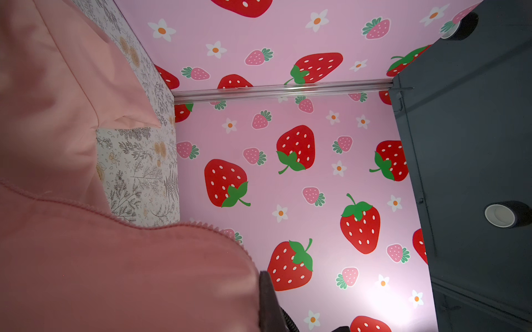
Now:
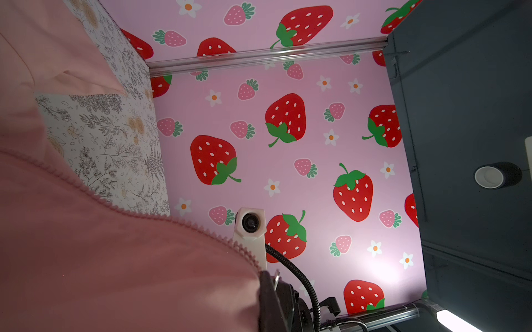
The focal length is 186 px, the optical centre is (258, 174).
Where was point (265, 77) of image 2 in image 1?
[277, 109]
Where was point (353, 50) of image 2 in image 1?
[361, 89]
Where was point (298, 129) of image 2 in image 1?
[308, 158]
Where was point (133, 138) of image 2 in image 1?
[156, 161]
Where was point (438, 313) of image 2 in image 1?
out of view
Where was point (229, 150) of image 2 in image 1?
[241, 174]
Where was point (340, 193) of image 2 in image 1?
[347, 224]
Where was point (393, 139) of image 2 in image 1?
[400, 173]
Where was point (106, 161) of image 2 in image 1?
[134, 183]
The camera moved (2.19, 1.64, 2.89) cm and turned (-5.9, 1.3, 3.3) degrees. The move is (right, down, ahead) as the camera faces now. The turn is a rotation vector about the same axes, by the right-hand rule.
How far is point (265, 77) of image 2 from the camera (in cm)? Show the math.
Match in image 1: (277, 109)
Lens distortion: small, but non-square pixels can throw off triangulation
Depth ≈ 73.8 cm
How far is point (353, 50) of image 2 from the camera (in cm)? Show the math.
Match in image 1: (361, 89)
Lens distortion: small, but non-square pixels can throw off triangulation
Depth ≈ 77.2 cm
